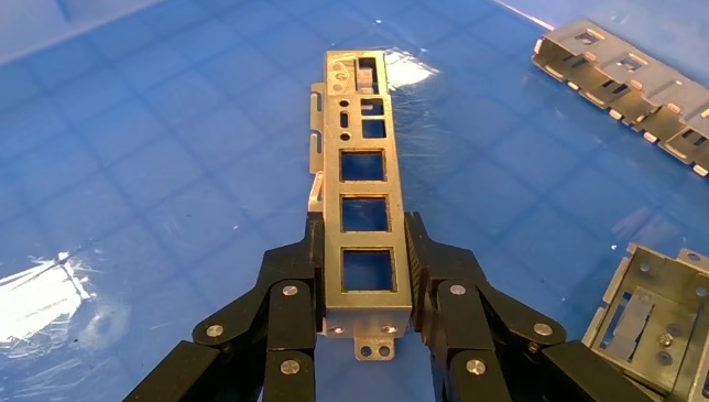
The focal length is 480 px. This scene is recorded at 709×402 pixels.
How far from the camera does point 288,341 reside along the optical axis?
98mm

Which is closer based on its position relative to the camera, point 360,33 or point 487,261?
point 487,261

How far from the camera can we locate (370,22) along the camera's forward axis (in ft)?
0.85

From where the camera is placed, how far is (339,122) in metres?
0.18

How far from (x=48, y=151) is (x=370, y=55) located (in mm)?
143

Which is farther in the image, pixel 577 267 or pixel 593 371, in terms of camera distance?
pixel 577 267

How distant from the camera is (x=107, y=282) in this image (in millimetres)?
164

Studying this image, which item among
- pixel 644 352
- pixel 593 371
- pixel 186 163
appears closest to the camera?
pixel 593 371

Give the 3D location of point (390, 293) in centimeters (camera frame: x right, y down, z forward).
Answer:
(1.0, 2.8, 14.2)

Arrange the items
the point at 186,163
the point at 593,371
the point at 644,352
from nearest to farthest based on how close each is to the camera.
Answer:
the point at 593,371
the point at 644,352
the point at 186,163

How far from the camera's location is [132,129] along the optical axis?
0.684 feet

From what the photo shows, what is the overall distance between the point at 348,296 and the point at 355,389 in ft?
0.10

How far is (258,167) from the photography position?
0.648ft

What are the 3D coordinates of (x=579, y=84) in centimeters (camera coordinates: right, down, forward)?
(10.3, -5.3, 22.5)

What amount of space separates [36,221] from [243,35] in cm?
13.4

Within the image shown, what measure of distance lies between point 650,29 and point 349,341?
0.655 ft

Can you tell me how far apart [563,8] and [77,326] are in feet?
0.86

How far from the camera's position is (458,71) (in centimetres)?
23.8

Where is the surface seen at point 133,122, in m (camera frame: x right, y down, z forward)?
(-0.098, -0.035, 0.211)

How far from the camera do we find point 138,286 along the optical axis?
16.3 cm

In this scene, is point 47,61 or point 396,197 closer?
point 396,197

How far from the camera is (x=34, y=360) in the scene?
14.6cm

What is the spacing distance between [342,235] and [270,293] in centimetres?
4.3
